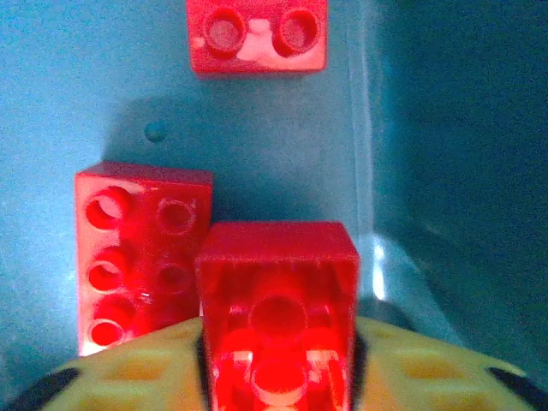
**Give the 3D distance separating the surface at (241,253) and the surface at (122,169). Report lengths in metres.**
Approx. 0.042 m

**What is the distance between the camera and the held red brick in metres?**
Approx. 0.069 m

